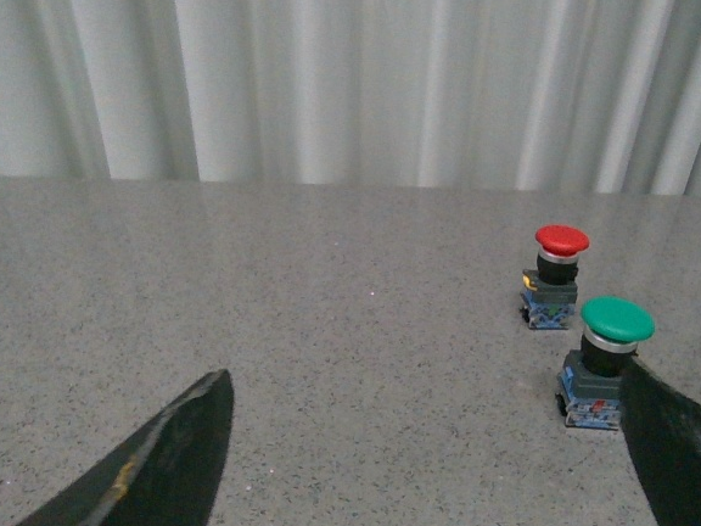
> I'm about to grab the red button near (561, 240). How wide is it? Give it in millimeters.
To grasp the red button near (561, 240), the gripper must open about 35 millimeters.
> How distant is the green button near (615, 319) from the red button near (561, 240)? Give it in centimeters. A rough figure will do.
The distance separating the red button near (561, 240) and the green button near (615, 319) is roughly 10 centimeters.
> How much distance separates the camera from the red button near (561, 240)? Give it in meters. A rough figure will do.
In camera coordinates, the red button near (561, 240) has a depth of 0.34 meters.
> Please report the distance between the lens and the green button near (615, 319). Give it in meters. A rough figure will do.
The depth of the green button near (615, 319) is 0.25 meters.
